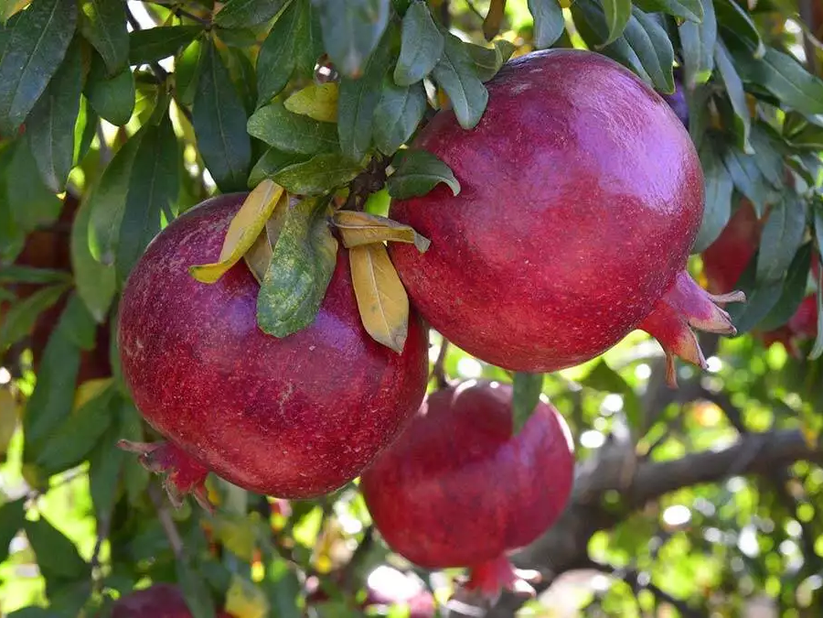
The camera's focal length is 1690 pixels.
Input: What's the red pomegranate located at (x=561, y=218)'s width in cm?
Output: Approximately 9.7 centimetres
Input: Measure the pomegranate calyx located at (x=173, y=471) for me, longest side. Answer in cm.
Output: Approximately 3.5 centimetres
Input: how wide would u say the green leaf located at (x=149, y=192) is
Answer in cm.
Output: Approximately 1.7 centimetres
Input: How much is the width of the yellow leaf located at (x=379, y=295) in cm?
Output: Approximately 1.4 centimetres
